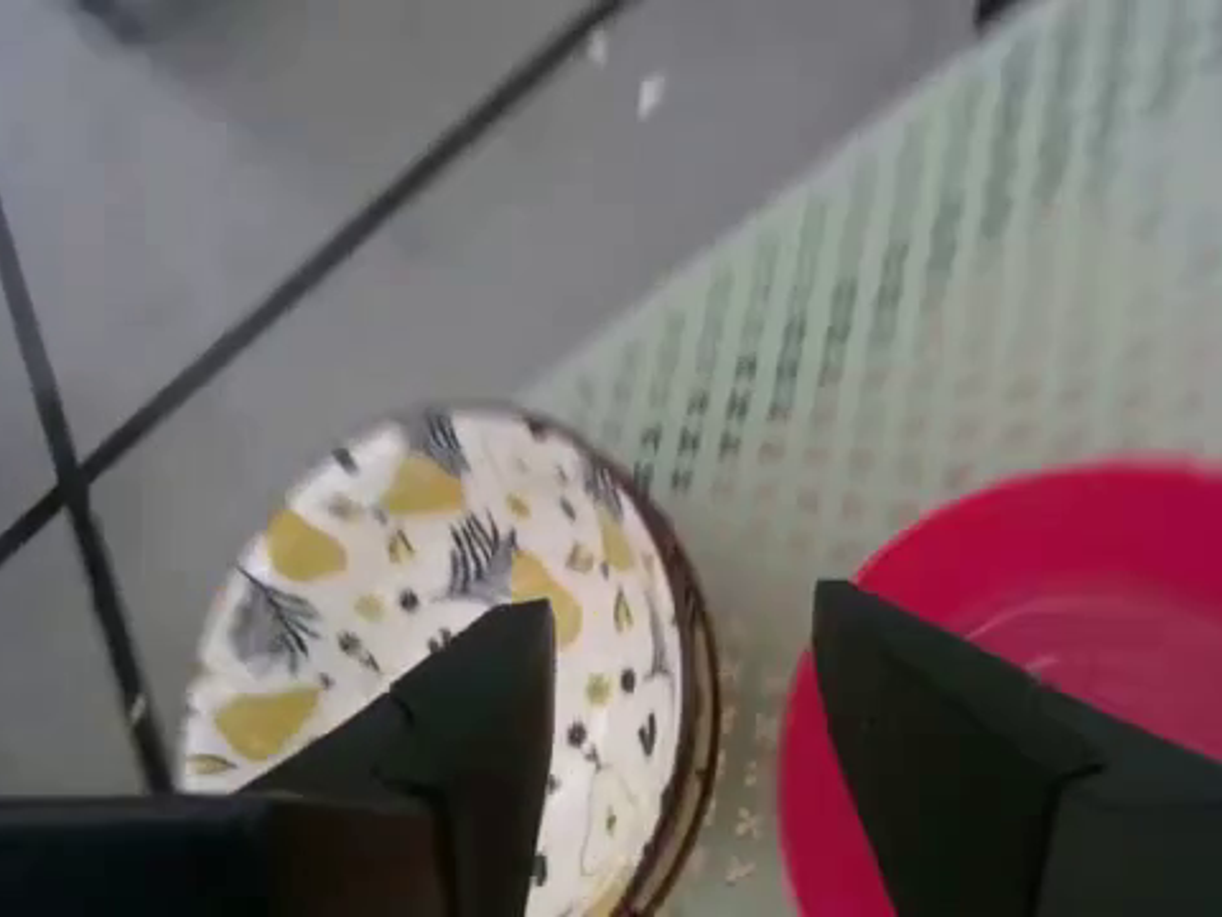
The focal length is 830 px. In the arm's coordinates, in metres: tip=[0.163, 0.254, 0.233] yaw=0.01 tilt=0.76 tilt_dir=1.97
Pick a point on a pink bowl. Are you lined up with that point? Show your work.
Pink bowl: pixel (1103, 635)
Going straight down, the gripper lands at: (789, 679)
Error right in the picture ~ 0.068 m
Error up in the picture ~ 0.005 m
Picture right, in the arm's axes = (cos(yaw), sin(yaw)) = (cos(0.01), sin(0.01)) = (1.000, 0.010)
Picture up, in the arm's axes = (-sin(yaw), cos(yaw)) = (-0.010, 1.000)
Move = error right * picture right + error up * picture up = 0.068 * (1.000, 0.010) + 0.005 * (-0.010, 1.000) = (0.068, 0.006) m
New position = tip + move = (0.163, 0.254) + (0.068, 0.006) = (0.231, 0.260) m
Distance to move = sqrt(0.068**2 + 0.006**2) = 0.068 m
Lined up (within 0.02 m)? 0.068 >= 0.02, so no
